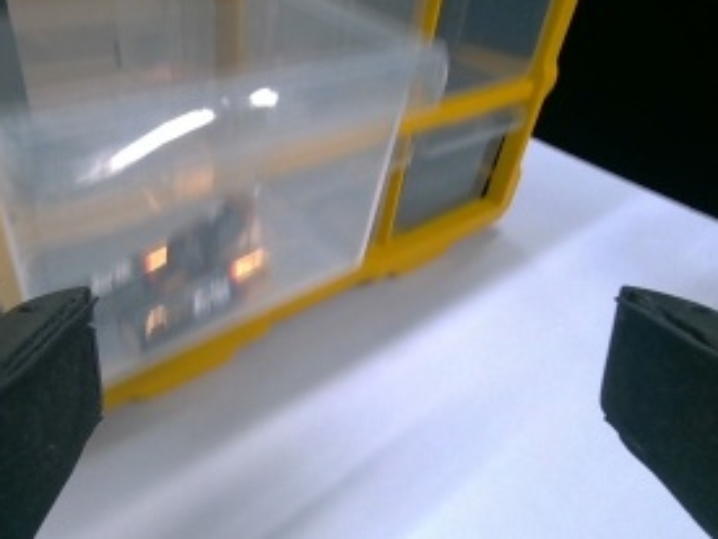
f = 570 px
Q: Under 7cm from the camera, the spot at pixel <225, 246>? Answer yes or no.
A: no
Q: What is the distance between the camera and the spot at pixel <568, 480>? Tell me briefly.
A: I'd estimate 29.4cm.
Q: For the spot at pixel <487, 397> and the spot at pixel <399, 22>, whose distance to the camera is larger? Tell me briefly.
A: I'd go with the spot at pixel <487, 397>.
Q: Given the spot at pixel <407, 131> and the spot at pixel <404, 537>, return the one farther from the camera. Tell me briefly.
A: My answer is the spot at pixel <407, 131>.
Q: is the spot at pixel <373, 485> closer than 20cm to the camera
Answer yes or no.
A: no
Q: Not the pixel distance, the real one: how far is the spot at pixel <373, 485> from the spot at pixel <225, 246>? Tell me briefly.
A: Best guess: 16.4cm.
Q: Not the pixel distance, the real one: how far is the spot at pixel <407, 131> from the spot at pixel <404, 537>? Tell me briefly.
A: It's about 21.2cm.
